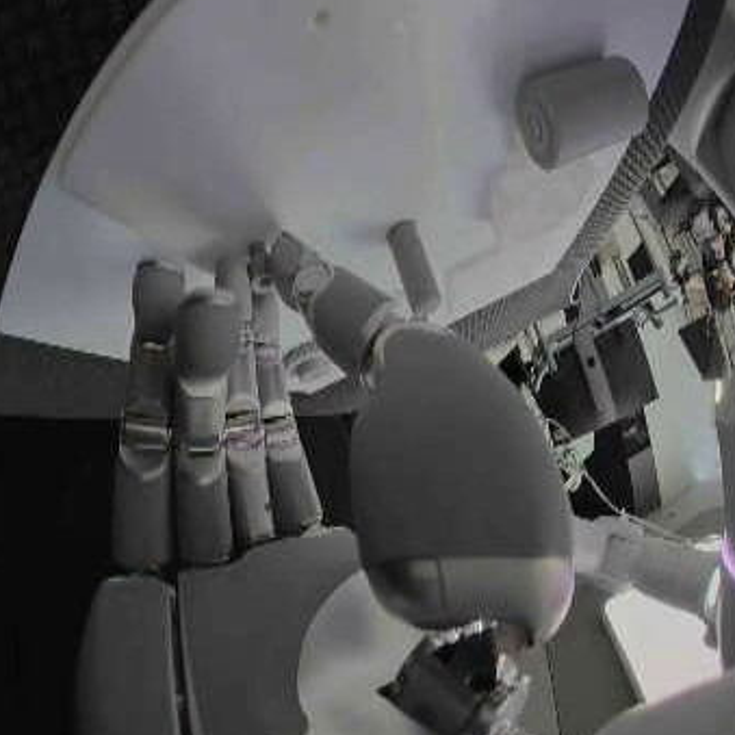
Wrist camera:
Please tell me the depth of point x=306, y=174 as seen from the camera. Answer in centimetres.
9.3 centimetres.
What is the distance between the camera and point x=447, y=135? Answer in centimetres.
10.6 centimetres.
Depth to point x=282, y=115, please. Answer in centimetres.
7.0 centimetres.
